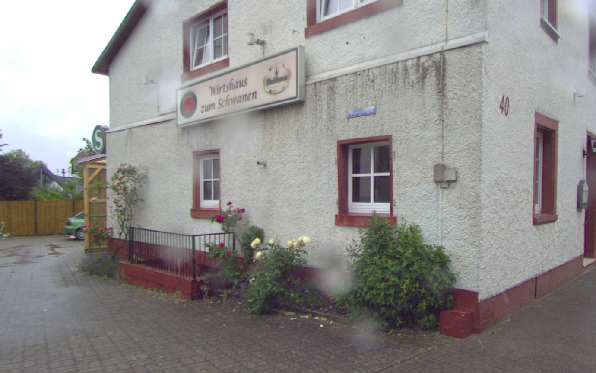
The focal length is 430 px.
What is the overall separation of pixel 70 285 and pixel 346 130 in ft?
21.9

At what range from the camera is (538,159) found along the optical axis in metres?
6.46

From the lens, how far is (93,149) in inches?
476

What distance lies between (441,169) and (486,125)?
26.5 inches

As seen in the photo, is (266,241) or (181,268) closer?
(266,241)

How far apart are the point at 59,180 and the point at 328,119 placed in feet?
132

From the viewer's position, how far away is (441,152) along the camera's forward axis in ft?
17.2

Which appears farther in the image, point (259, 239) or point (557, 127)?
point (557, 127)

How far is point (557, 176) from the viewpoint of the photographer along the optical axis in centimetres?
725

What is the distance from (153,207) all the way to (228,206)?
316 centimetres

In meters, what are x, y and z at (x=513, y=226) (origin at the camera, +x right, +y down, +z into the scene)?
(2.78, 0.50, 5.62)

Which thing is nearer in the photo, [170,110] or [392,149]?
[392,149]

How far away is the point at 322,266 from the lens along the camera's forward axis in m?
6.47

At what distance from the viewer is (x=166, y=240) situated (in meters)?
9.58

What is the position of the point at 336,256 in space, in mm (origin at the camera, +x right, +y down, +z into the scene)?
(557, 988, 6287)

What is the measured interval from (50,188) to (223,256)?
36.9 m

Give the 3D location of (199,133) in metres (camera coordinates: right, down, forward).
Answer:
(-2.02, -1.04, 8.73)

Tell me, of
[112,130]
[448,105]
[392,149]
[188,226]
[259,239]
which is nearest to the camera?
[448,105]

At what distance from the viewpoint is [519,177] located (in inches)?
227

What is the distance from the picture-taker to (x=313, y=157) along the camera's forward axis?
659 centimetres

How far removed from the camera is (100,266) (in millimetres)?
9942

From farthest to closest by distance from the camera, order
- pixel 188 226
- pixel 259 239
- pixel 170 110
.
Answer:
pixel 170 110, pixel 188 226, pixel 259 239

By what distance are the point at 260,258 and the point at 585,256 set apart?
22.5ft
